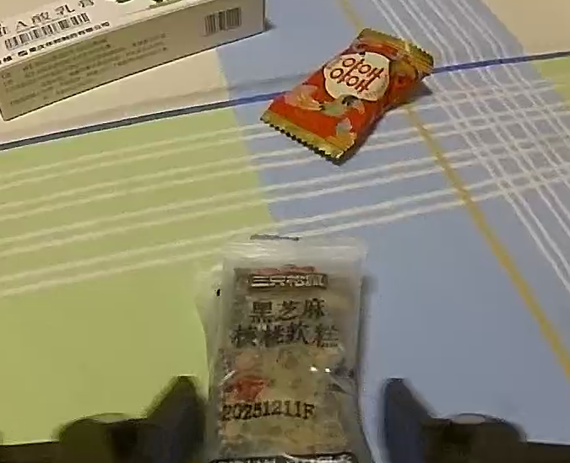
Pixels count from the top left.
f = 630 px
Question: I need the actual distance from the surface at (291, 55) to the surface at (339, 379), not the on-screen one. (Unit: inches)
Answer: 7 inches.

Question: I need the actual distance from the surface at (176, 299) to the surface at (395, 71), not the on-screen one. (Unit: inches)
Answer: 5 inches.

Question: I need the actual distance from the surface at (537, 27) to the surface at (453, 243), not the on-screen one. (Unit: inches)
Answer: 6 inches.

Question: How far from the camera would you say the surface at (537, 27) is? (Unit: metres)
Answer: 0.30 metres.

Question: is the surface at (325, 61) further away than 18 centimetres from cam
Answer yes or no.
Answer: Yes.

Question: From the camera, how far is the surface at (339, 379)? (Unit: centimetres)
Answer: 15 centimetres.

